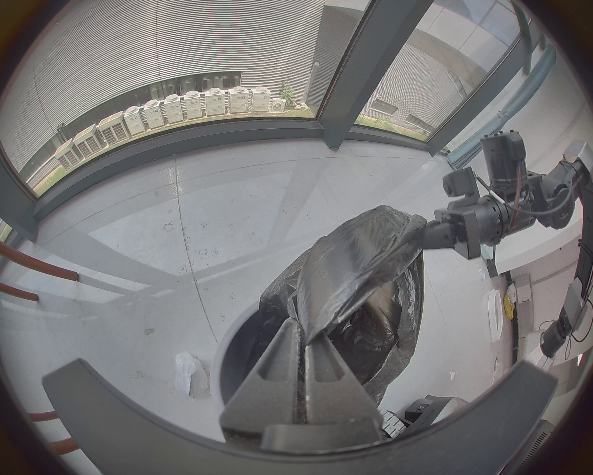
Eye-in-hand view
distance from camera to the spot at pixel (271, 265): 42.1cm.
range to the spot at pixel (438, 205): 87.9cm.
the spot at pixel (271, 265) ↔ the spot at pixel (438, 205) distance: 119.0cm.
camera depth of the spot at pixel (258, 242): 43.3cm.
